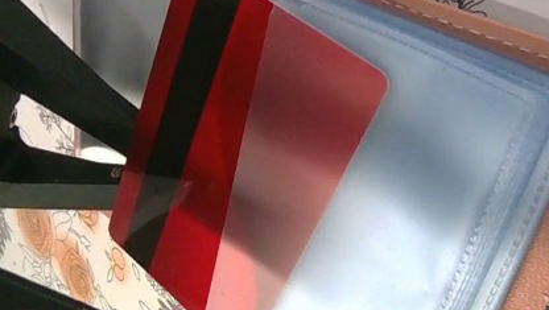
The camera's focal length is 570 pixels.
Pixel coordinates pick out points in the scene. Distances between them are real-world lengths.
- the spot at 65,102 to the spot at 11,78 dist: 0.014 m
- more remote of the spot at 11,78 and the spot at 27,284: the spot at 11,78
- range to the spot at 436,279: 0.106 m
- which farther the spot at 252,53 or the spot at 65,102: the spot at 65,102
- the spot at 387,206 distance from viewpoint: 0.109 m
- the spot at 252,53 to the spot at 199,75 dist: 0.016 m
